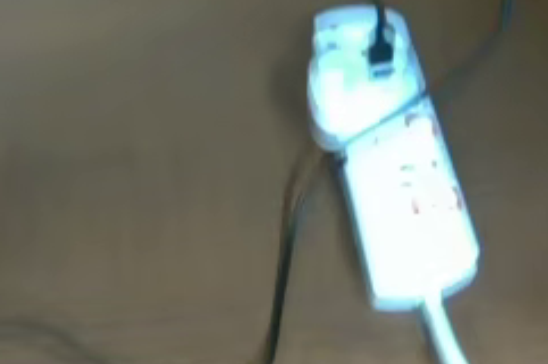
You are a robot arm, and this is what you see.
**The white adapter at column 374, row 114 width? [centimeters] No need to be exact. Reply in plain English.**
Width-wise, the white adapter at column 374, row 114 comes in at 7 cm.

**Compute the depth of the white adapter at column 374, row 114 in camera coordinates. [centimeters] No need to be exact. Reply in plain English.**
From the lens, the white adapter at column 374, row 114 is about 47 cm away.

